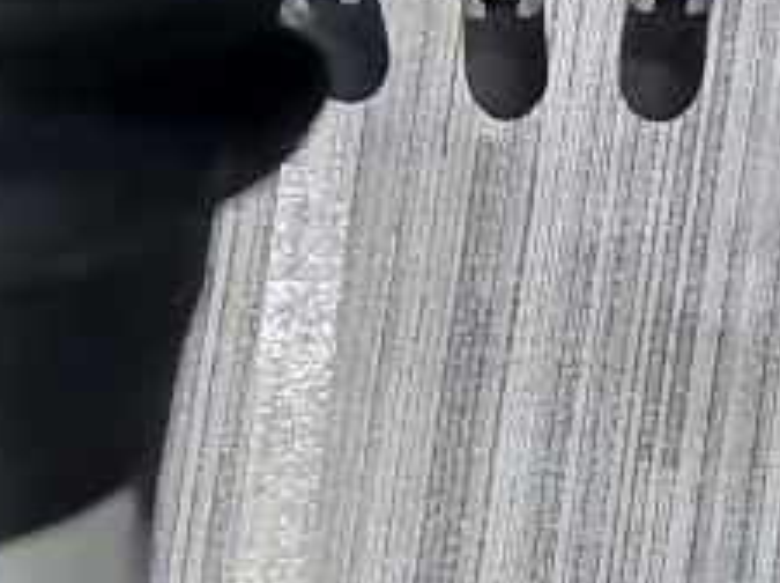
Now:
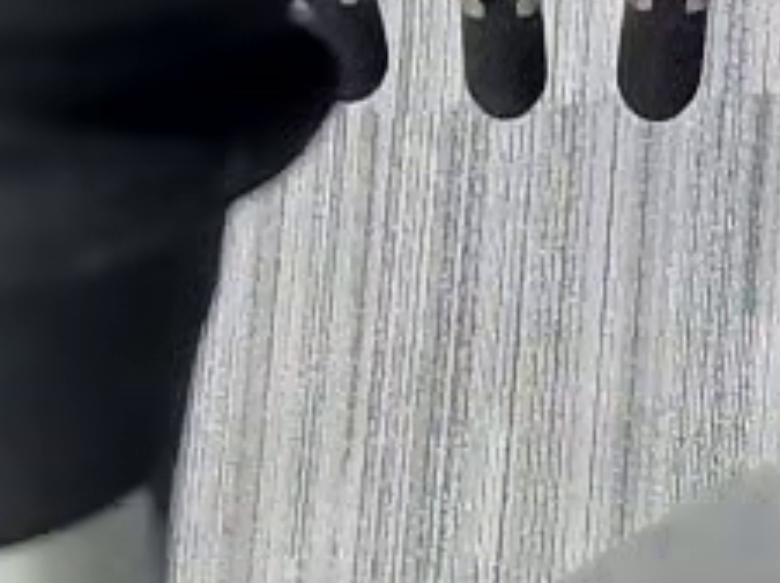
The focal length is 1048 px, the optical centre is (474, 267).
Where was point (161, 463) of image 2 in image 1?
on the gripper
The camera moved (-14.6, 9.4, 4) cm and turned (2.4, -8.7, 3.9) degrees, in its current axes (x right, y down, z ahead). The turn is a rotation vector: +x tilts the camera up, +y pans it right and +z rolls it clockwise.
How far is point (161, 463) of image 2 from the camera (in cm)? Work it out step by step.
Same point in image 1: it moves with the camera, so can't triangulate
Depth: about 7.5 cm
